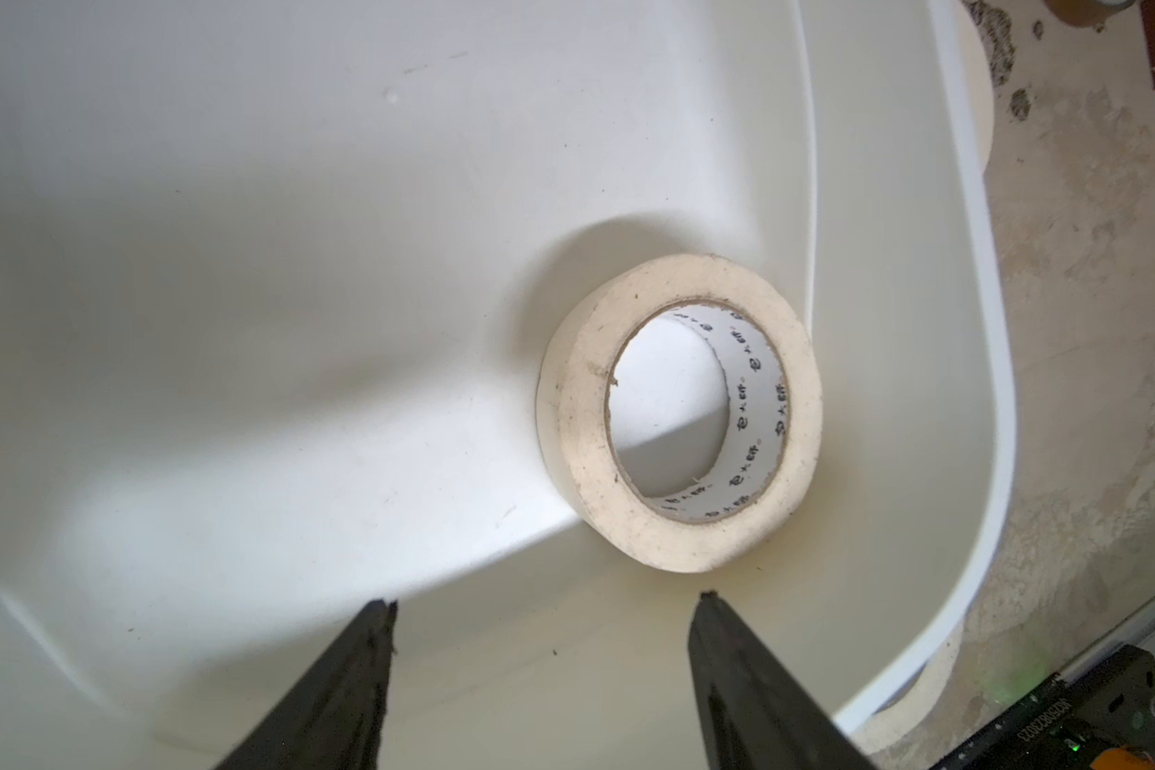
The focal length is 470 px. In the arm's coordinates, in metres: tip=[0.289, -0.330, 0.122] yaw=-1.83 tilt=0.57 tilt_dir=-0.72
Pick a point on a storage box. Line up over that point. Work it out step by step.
Storage box: at (250, 242)
Where the gripper would land: (484, 503)
Offset right in the image ≈ -0.087 m
Offset up in the image ≈ 0.096 m
Image right, in the arm's axes = (cos(yaw), sin(yaw)) = (cos(-1.83), sin(-1.83)) = (-0.256, -0.967)
Image up, in the arm's axes = (-sin(yaw), cos(yaw)) = (0.967, -0.256)
Move = offset right * image right + offset up * image up = -0.087 * (-0.256, -0.967) + 0.096 * (0.967, -0.256) = (0.115, 0.060) m
Goal = tip + move = (0.289, -0.330) + (0.115, 0.060) = (0.404, -0.270) m
Length of the move = sqrt(0.115^2 + 0.060^2) = 0.130 m
Lined up to begin with (within 0.02 m)? 0.130 >= 0.02, so no
